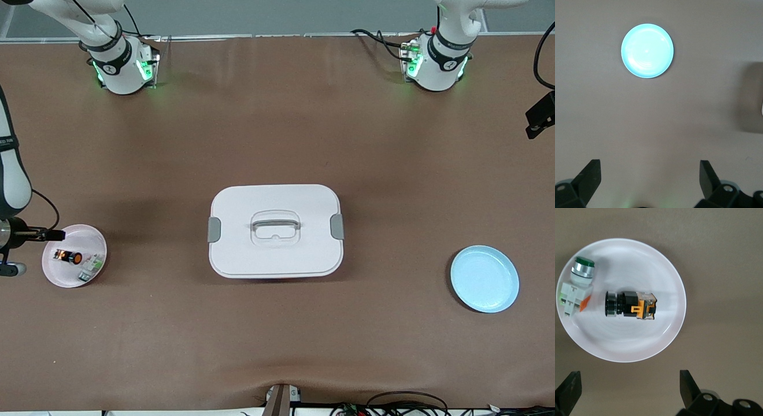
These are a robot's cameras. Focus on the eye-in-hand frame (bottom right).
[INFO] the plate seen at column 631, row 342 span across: 0.183 m
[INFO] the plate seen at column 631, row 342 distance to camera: 0.278 m
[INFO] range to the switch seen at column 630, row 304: 0.214 m
